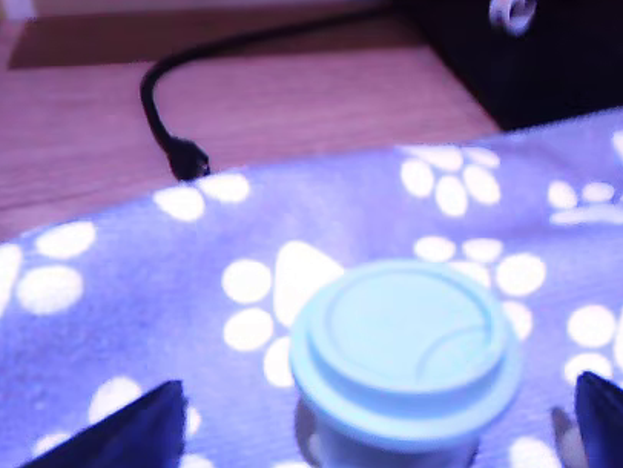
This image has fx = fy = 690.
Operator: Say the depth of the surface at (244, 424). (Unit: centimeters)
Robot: Around 13.9 centimeters.
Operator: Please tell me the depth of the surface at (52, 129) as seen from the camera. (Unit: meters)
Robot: Around 0.245 meters.
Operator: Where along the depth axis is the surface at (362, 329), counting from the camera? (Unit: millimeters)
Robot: Around 105 millimeters.
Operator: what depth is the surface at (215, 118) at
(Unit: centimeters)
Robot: Around 25.2 centimeters.
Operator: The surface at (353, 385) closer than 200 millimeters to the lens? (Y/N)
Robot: Y.
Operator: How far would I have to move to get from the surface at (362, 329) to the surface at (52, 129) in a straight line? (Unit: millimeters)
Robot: Around 178 millimeters.
